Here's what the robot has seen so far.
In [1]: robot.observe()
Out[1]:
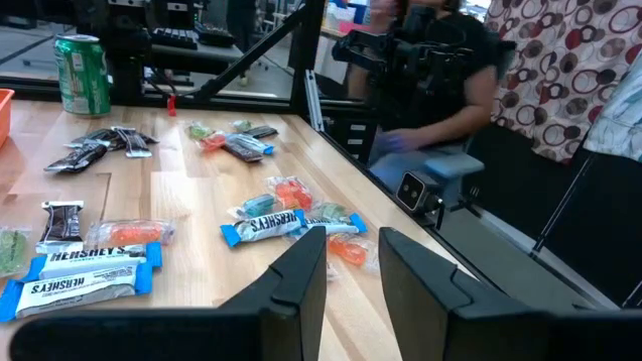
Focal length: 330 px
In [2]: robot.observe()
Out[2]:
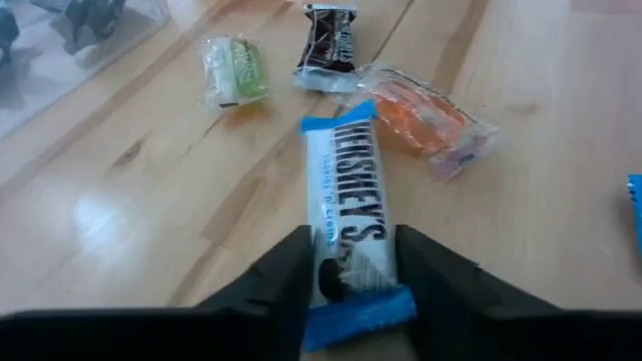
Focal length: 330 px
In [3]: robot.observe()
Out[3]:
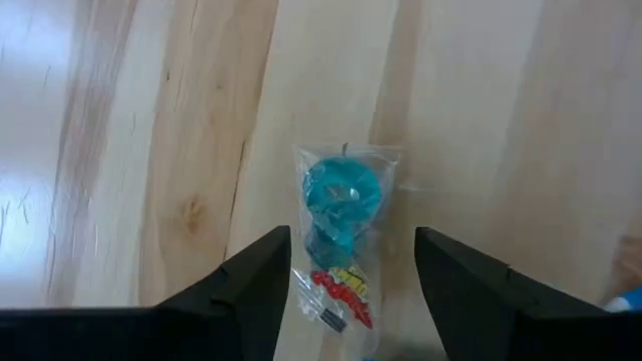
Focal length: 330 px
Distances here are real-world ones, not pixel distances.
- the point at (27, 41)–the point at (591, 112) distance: 22.0 cm.
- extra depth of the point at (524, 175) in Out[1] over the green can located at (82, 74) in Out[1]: 126.9 cm.
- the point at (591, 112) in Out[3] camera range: 10.5 cm.
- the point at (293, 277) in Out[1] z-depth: 6.9 cm.
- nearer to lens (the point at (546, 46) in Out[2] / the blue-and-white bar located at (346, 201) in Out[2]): The blue-and-white bar located at (346, 201) in Out[2].
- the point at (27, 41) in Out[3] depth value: 14.0 cm.
